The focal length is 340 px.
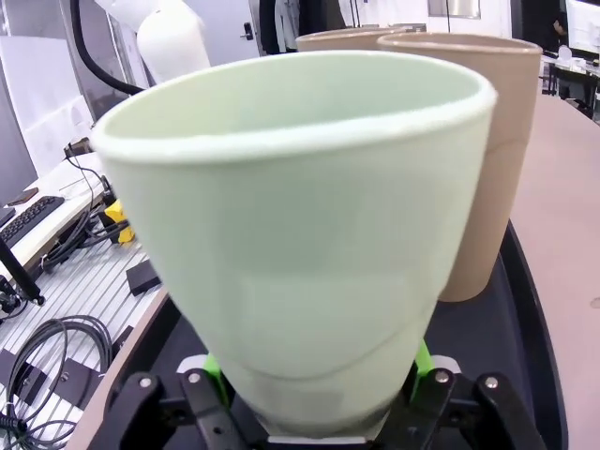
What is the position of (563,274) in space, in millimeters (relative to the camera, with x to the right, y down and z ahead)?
(204, 30, 204)

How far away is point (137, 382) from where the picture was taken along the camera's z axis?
0.291 feet

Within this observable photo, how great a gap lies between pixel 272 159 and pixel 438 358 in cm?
9.9

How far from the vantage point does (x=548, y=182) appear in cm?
30.3

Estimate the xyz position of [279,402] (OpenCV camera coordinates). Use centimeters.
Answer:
(-0.6, 4.8, 8.9)

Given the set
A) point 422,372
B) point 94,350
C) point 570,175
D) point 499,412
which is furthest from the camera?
point 94,350

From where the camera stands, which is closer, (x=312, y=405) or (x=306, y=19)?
(x=312, y=405)

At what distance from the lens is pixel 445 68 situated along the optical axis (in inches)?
2.81

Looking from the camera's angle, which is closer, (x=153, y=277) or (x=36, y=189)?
(x=153, y=277)

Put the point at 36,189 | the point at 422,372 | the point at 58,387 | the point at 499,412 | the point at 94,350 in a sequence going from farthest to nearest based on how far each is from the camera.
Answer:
the point at 36,189, the point at 94,350, the point at 58,387, the point at 422,372, the point at 499,412

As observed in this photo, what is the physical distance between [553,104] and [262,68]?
2.294 ft

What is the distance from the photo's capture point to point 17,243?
59.5 centimetres

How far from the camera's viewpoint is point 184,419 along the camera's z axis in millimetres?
91

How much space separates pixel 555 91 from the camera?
190.3cm

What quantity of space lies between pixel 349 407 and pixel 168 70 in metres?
0.564

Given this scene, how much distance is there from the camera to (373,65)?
0.090m

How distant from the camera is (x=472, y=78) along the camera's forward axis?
62mm

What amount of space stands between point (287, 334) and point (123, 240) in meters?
0.668

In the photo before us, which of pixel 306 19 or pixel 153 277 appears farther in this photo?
pixel 306 19

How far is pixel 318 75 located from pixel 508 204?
0.130m

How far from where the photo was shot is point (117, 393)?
177mm

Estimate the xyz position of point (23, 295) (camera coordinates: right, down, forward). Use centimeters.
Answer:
(-47.9, 10.3, 43.1)

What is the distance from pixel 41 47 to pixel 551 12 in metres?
4.618
